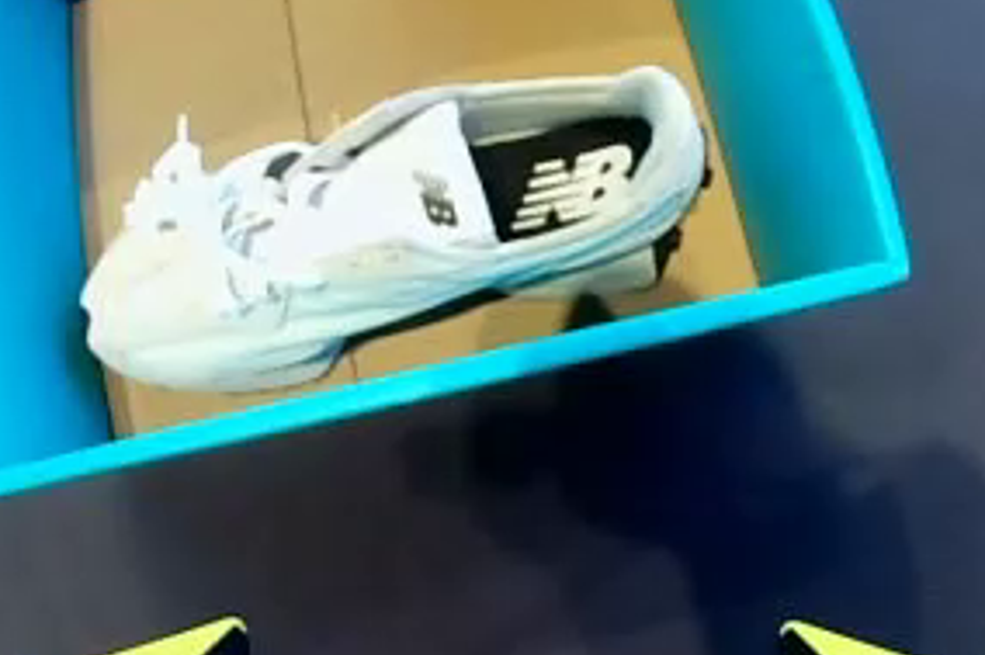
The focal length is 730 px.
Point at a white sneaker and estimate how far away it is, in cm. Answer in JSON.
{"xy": [241, 278], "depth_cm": 26.9}
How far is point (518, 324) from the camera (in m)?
0.36
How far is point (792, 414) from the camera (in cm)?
36.3
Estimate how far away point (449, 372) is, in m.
0.22
